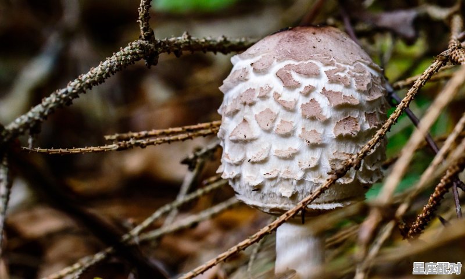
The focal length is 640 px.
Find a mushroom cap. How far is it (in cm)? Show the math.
Position in the image: (300, 119)
Endpoints: (267, 211), (333, 28)
Size in pixels = √((333 − 267)² + (211 − 28)²) = 195 px
Physical size ≈ 6.3 cm
Distance from the camera = focal length × physical size ÷ size in pixels = 640 × 6.3 ÷ 195 = 20.7 cm
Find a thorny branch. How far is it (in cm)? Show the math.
Position in the image: (126, 143)
Endpoints: (25, 150), (218, 129)
Size in pixels = √((218 − 25)² + (150 − 129)²) = 194 px
Physical size ≈ 6.7 cm
Distance from the camera = focal length × physical size ÷ size in pixels = 640 × 6.7 ÷ 194 = 22.1 cm
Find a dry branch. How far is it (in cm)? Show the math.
Position in the image: (163, 132)
Endpoints: (106, 139), (221, 122)
Size in pixels = √((221 − 106)² + (139 − 122)²) = 116 px
Physical size ≈ 4.3 cm
Distance from the camera = focal length × physical size ÷ size in pixels = 640 × 4.3 ÷ 116 = 23.7 cm
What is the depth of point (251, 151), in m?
0.210
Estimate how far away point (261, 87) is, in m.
0.209
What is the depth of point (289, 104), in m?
0.204
